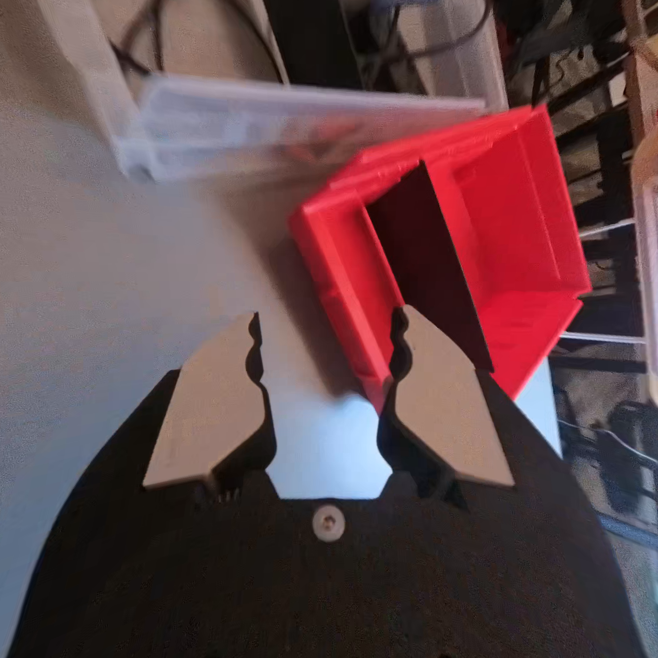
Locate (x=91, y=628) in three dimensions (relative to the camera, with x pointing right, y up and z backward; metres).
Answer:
(-0.033, -0.042, -0.039)

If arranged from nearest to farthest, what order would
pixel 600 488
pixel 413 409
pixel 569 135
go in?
pixel 413 409, pixel 569 135, pixel 600 488

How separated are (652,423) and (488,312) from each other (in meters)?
1.938

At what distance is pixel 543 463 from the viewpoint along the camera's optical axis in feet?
0.207

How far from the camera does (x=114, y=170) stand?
17.7 centimetres

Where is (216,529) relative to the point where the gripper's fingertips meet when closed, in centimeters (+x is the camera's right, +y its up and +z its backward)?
(-1.9, -4.4, 9.6)

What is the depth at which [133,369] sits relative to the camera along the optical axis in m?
0.177

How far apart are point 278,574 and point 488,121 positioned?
32.4cm

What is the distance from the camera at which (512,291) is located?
39.0cm

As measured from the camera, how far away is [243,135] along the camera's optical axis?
165 millimetres

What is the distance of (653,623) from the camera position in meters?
3.524

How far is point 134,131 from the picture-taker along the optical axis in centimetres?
13.3

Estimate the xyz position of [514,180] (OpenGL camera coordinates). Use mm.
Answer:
(231, 185, -344)

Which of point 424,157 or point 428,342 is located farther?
point 424,157

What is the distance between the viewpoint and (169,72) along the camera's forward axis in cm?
19.7

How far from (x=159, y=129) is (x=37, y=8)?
129 millimetres

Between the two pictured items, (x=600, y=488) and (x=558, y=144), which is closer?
(x=558, y=144)

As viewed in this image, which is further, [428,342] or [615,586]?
[428,342]

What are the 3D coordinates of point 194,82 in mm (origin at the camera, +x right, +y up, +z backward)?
(-54, 99, -111)

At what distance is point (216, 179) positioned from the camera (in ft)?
0.688

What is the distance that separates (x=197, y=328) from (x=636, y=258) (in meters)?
1.697

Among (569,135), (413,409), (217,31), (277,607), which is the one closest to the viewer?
(277,607)

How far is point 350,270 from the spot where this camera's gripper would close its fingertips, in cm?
13.4

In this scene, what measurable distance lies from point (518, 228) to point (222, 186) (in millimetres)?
358

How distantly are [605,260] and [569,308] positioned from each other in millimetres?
1732

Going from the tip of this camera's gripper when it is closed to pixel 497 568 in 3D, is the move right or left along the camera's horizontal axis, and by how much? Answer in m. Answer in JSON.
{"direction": "right", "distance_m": 0.027}

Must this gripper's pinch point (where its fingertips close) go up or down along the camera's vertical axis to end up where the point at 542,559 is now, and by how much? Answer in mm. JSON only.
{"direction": "down", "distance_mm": 49}
